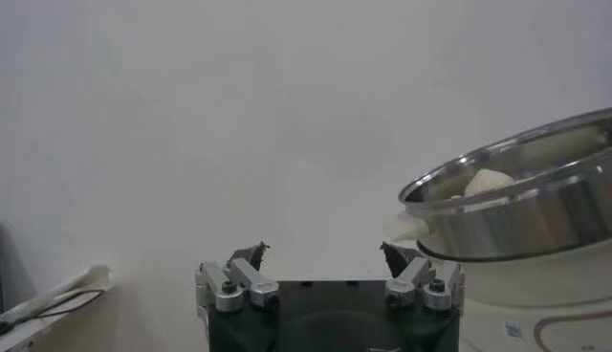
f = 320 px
ok so the spot at (307, 158) and the spot at (573, 182), which one is further away from the camera in this shot
=> The spot at (307, 158)
Between the spot at (583, 274) and the spot at (468, 52), which is further from where the shot was taken?
=> The spot at (468, 52)
i need the depth for the spot at (361, 29)
Measure in centimeters.
=> 59.3cm
How far does the spot at (548, 33) lie from the point of view of this shot in centimeters?
=> 56.7cm
Q: distance between the spot at (361, 29) and the spot at (468, 52) in centimeters?
=> 20.4cm
Depth of the spot at (506, 71) from the viewer in centimeters?
=> 58.6cm
